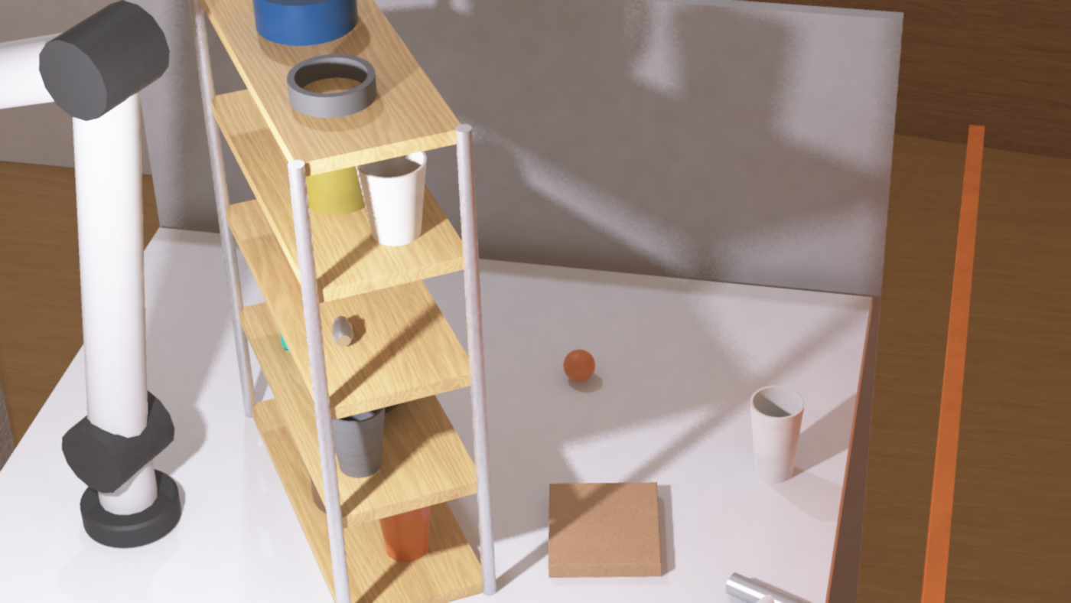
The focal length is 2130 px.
Question: So which is further, pixel (237, 340) or the cup @ (394, 197)?
Answer: Pixel (237, 340).

Question: Quick one: depth of the box @ (603, 530)? Round it.
Answer: 2.6 metres.

Question: Say which is more distant from the camera: pixel (1056, 267) or pixel (584, 53).
Answer: Pixel (1056, 267).

Question: So which is further, the ball @ (579, 365) or pixel (48, 109)?
Answer: Pixel (48, 109).

Question: Along the viewing direction, how far away is pixel (1046, 73)? Round it.
Answer: 4.9 metres.

Question: Distance of pixel (250, 226) from the lens? Round it.
Answer: 2.6 metres.

